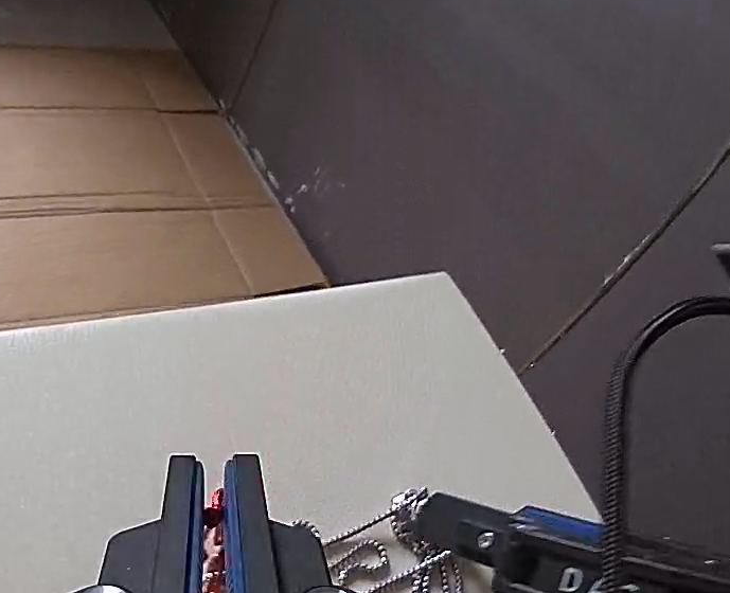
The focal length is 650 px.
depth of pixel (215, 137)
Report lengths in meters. I'd estimate 1.17m.
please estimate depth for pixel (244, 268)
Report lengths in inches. It's roughly 38in from the lens.
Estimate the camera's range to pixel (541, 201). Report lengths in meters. Somewhere near 0.74m.
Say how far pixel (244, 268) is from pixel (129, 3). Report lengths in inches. ~34in
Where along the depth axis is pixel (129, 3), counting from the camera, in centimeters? I'd estimate 139cm.
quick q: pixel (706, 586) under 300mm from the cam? yes
